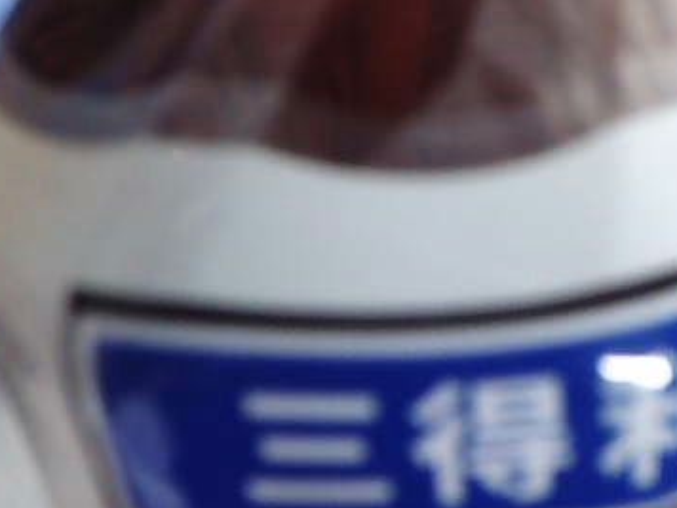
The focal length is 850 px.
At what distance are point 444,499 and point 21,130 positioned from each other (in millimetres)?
117

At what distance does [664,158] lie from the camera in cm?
15.6

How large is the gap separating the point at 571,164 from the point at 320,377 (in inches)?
2.52

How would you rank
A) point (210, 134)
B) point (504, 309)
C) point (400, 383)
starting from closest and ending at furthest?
point (400, 383) < point (504, 309) < point (210, 134)

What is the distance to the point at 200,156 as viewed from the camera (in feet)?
0.489

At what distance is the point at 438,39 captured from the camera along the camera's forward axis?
143 millimetres

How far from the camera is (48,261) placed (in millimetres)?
163

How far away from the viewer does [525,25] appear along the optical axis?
14.4cm

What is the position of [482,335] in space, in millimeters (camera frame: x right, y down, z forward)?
(19, 11, 110)

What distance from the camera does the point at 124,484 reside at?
149mm

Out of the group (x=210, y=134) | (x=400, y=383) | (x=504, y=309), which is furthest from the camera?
(x=210, y=134)

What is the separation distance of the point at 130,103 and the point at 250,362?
6.3 centimetres

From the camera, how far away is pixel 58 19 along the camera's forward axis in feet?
0.553

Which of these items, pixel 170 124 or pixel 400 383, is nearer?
pixel 400 383

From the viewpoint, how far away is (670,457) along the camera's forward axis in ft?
0.400

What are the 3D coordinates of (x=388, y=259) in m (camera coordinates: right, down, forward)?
(0.008, 0.001, 0.130)

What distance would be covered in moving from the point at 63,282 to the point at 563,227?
89 mm

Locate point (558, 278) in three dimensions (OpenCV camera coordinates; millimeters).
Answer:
(35, 4, 135)

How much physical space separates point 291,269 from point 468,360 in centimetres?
3.9

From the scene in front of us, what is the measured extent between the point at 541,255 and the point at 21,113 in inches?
3.90

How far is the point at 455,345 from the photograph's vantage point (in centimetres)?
10.4

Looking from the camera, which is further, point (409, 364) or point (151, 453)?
point (151, 453)

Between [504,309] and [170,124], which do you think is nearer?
[504,309]
